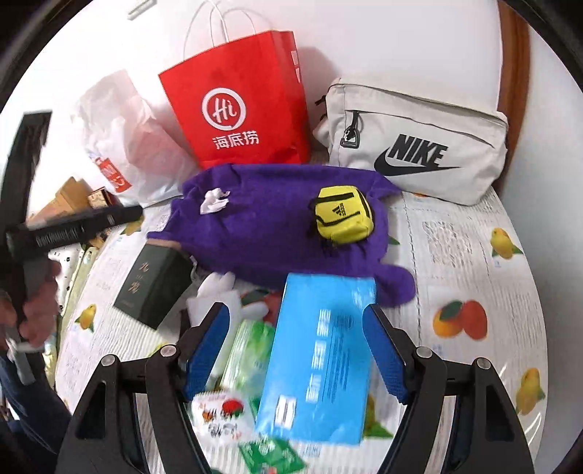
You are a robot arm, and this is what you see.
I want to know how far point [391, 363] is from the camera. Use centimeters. 7.3 cm
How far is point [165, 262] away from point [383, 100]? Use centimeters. 39.0 cm
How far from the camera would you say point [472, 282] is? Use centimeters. 22.8 cm
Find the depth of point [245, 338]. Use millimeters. 195 mm
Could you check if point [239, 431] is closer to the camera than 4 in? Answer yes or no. No
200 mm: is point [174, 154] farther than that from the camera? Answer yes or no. Yes
